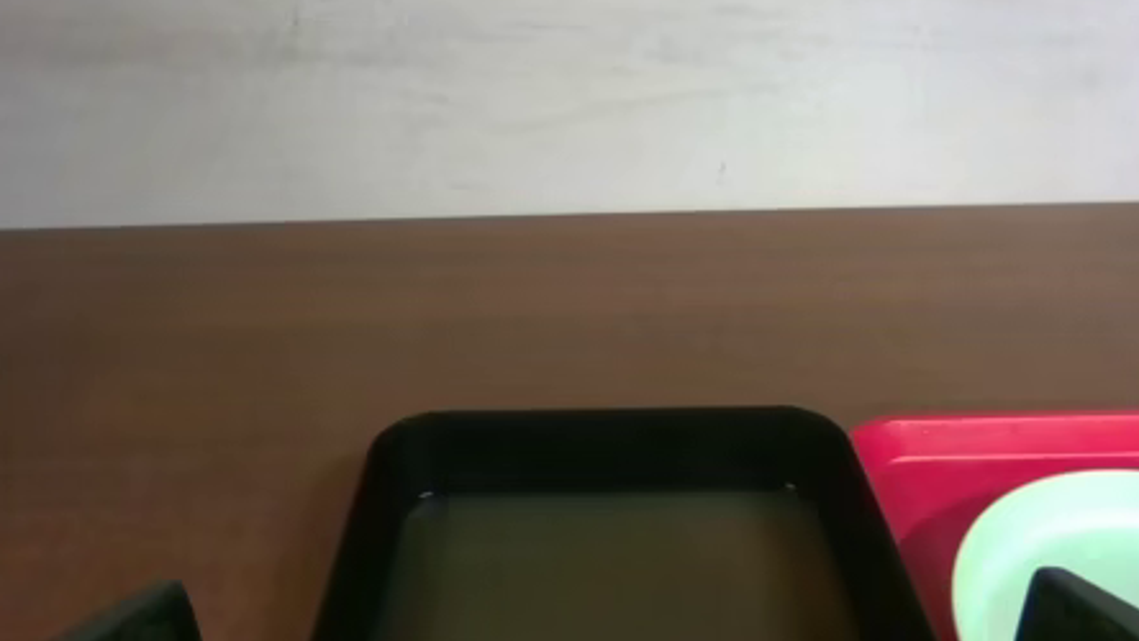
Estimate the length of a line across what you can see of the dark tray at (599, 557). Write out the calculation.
Physical size ~ 19.3 cm
Edges: (323, 597), (913, 594)
Size in pixels = sqrt((913 - 323)**2 + (597 - 594)**2) = 590 px
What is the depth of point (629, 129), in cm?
60.7
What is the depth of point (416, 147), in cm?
60.7
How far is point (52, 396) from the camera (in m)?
0.431
